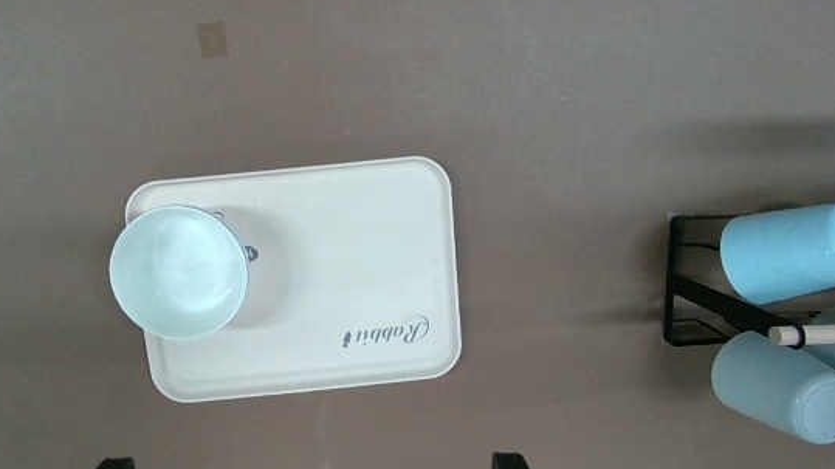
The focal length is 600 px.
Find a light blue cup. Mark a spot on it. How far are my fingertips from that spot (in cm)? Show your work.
Where the fingertips would meet: at (317, 467), depth ~ 16.4 cm
Light blue cup: at (781, 256), depth ~ 45.3 cm
Forward = object depth - fingertip depth = 45.3 - 16.4 = 28.9 cm
Right of the fingertips ~ 33.5 cm
Down from the fingertips ~ -5.0 cm
Total distance = sqrt(forward**2 + right**2 + down**2) = sqrt(28.9**2 + 33.5**2 + (-5.0)**2) = 44.5 cm
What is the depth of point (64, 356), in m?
0.593
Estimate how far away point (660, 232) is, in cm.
58.7
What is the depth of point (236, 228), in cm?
57.2
